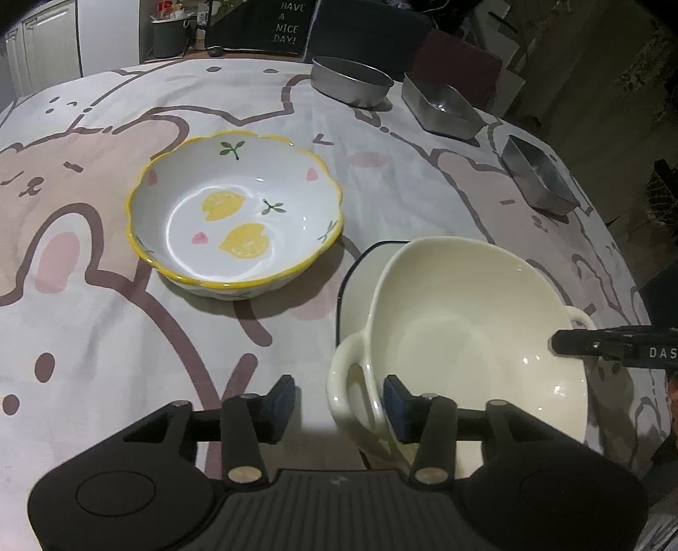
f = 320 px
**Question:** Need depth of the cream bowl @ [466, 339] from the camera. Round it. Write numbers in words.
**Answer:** Eight inches

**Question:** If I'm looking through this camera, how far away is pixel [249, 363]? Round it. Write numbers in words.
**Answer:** Seven inches

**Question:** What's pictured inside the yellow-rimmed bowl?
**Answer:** Yellow lemons and green leaves

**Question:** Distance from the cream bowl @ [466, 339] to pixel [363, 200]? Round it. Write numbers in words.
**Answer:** Six inches

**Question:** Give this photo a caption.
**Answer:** A gripper reaches over bowls and metal tins on a table with a cartoon-animal cloth.

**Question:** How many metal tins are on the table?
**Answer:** Three

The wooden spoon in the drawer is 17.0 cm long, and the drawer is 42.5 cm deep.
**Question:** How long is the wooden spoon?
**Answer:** The wooden spoon is 17.0 cm long.

